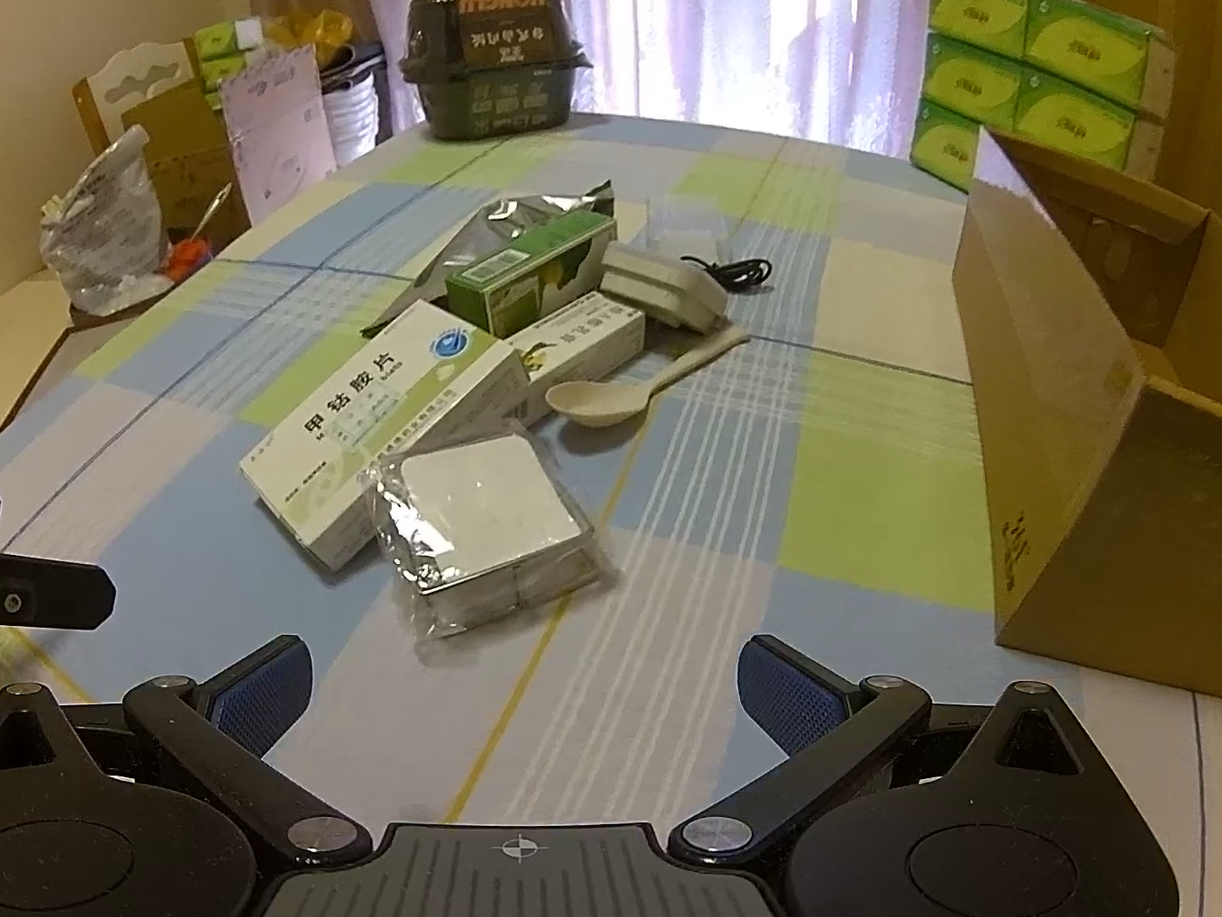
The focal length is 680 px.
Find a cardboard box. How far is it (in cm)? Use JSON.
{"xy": [432, 377], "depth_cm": 28.7}
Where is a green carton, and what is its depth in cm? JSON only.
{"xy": [547, 267], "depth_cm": 35.8}
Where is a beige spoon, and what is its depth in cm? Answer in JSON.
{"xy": [598, 405], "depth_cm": 32.6}
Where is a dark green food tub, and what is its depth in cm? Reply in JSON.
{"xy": [493, 59], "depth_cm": 61.4}
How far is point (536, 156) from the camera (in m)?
0.636
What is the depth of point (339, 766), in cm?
21.2
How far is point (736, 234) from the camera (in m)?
0.481
